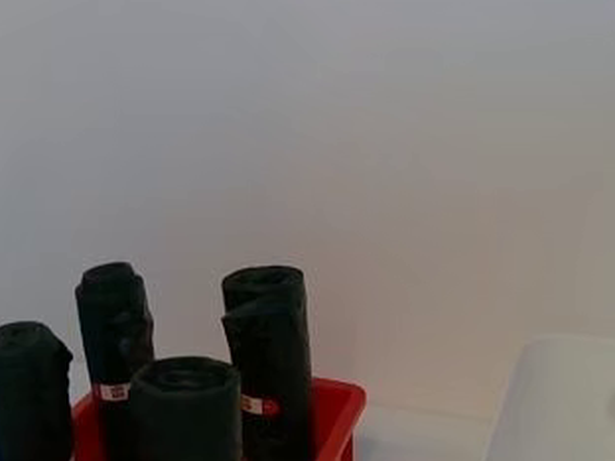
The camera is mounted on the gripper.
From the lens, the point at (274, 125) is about 57.7 cm away.
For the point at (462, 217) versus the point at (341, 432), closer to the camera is the point at (341, 432).
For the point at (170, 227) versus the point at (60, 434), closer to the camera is the point at (60, 434).
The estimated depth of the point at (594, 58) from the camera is 48.7 cm.
